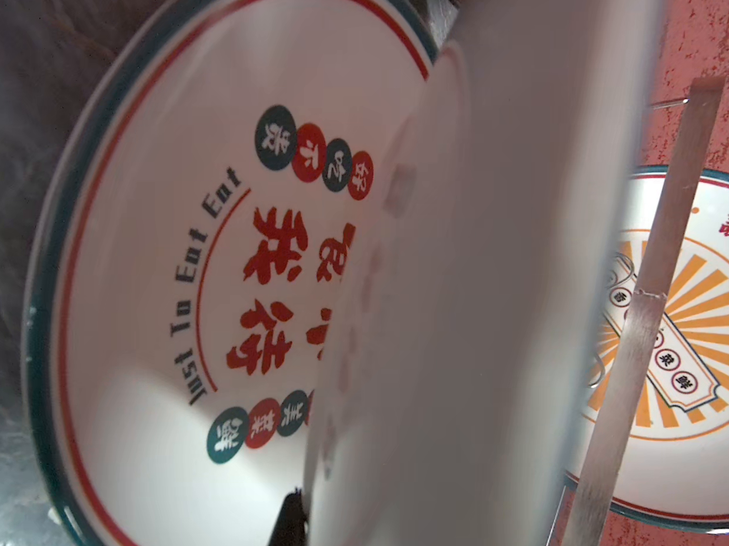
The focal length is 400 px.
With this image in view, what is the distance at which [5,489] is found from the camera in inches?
3.30

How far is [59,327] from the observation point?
0.09 m

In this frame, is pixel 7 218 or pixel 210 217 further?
pixel 210 217

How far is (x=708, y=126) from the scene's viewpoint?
235 mm

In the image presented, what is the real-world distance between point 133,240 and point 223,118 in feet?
0.14

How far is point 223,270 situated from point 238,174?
0.03 meters

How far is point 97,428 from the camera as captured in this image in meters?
0.10

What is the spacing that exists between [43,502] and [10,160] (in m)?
0.08

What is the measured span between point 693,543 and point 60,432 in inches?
38.66

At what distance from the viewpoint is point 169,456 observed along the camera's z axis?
0.12 metres

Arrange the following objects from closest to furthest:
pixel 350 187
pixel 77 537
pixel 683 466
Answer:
pixel 77 537, pixel 350 187, pixel 683 466

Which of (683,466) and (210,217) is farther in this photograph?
(683,466)

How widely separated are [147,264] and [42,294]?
0.081 feet

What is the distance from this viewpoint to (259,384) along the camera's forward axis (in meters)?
0.14

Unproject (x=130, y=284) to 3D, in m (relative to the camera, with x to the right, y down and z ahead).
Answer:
(-0.062, 0.003, 0.099)

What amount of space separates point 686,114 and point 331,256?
8.54 inches

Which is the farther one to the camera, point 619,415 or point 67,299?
point 619,415

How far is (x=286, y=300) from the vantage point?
0.15 m

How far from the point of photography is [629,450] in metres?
0.26

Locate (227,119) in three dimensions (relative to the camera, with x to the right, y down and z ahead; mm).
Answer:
(-40, -42, 114)

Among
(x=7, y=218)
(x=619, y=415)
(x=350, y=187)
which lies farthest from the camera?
(x=619, y=415)

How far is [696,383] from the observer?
26.0 centimetres

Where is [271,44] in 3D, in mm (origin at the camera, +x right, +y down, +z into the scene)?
(-29, -65, 120)
